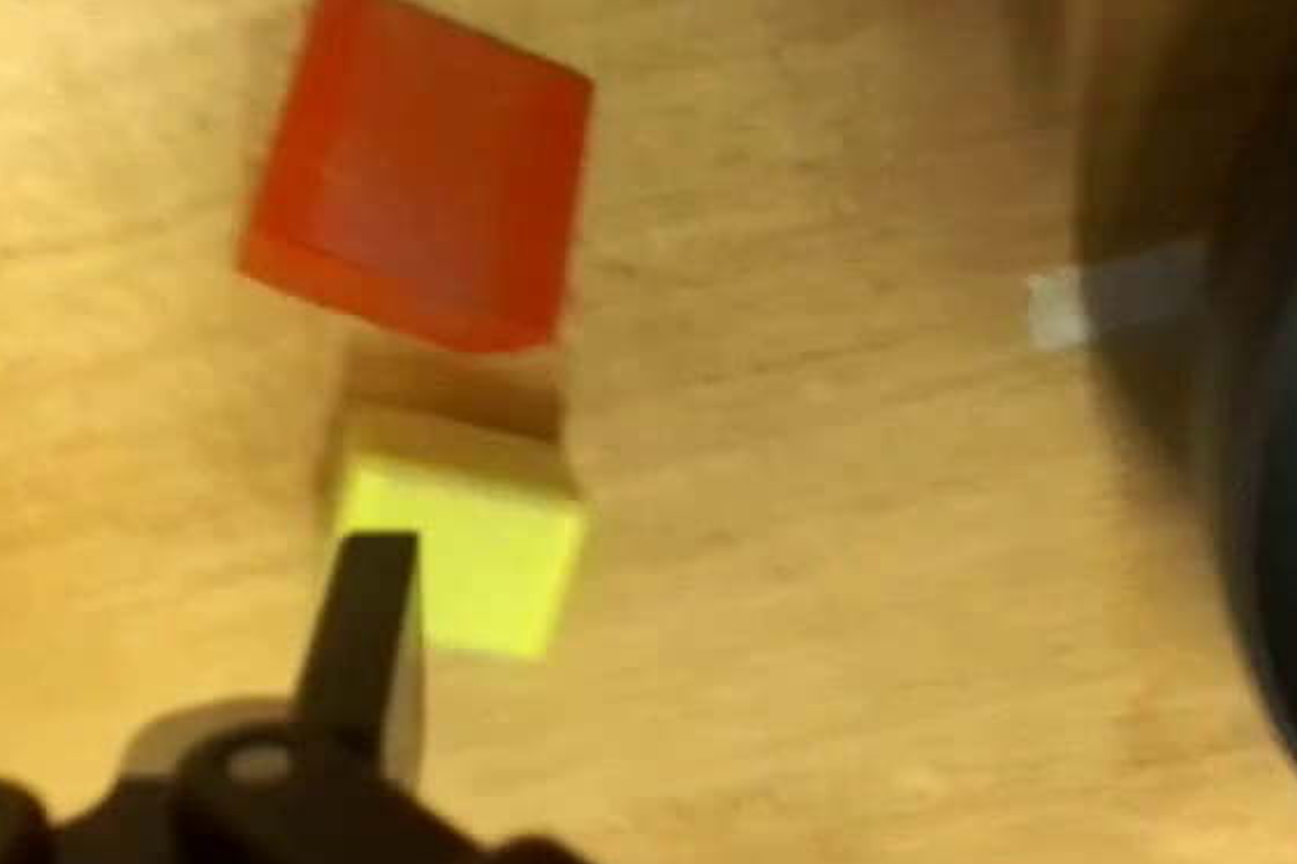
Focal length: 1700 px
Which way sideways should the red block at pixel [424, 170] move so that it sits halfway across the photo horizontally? Right.
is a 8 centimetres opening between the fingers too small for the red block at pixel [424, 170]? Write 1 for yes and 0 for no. 0
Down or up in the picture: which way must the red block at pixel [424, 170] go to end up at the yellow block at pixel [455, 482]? Down.
